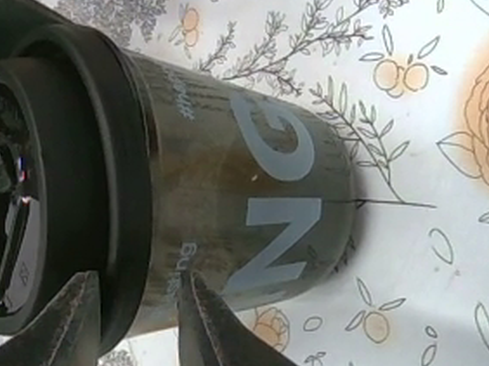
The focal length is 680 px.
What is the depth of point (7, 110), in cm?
17.0
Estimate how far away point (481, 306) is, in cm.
18.2
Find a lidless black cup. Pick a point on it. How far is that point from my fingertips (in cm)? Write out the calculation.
Where the fingertips would meet: at (138, 288), depth ≈ 14.9 cm
Lidless black cup: at (162, 170), depth ≈ 15.6 cm
Forward = object depth - fingertip depth = 15.6 - 14.9 = 0.7 cm
Right of the fingertips ≈ 0.5 cm
Down from the fingertips ≈ -2.6 cm
Straight-line distance = sqrt(forward^2 + right^2 + down^2) = sqrt(0.7^2 + 0.5^2 + (-2.6)^2) = 2.7 cm
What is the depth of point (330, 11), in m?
0.227
